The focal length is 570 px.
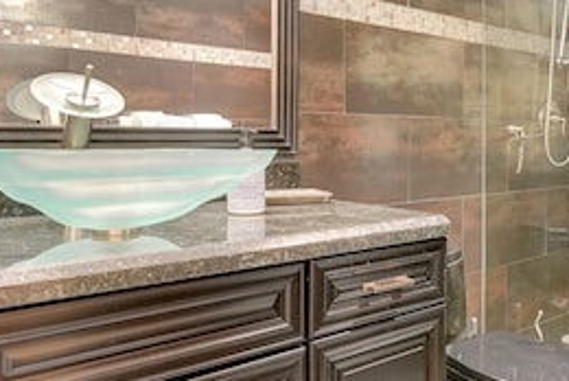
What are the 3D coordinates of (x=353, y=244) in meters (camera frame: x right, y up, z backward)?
(0.14, -0.10, -1.12)

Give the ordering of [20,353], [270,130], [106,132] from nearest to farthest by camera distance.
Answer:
[20,353], [106,132], [270,130]

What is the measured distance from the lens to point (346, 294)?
113 centimetres

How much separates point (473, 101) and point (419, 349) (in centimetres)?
137

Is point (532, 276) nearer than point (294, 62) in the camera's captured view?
No

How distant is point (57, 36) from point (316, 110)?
0.80 m

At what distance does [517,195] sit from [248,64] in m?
1.46

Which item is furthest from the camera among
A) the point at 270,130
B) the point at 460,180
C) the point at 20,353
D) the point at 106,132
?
the point at 460,180

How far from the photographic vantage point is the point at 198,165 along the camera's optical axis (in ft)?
3.61

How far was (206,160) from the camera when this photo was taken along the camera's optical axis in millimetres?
1102

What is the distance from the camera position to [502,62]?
2384mm

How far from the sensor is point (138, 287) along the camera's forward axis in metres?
0.89

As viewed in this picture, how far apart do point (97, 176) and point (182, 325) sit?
30cm

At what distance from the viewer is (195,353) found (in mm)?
953

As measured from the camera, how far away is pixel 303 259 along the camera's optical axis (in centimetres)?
106

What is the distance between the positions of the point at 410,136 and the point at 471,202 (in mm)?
455

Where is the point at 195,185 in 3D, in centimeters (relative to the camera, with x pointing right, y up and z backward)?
(-16, 2, -112)

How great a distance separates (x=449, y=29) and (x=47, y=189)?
5.72 feet

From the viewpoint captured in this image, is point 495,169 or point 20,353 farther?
point 495,169

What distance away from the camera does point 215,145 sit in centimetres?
159

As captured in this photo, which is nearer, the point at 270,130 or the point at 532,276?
the point at 270,130

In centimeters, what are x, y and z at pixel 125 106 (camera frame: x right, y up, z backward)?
(-39, 22, -146)

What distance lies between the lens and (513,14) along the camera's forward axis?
2.37 meters
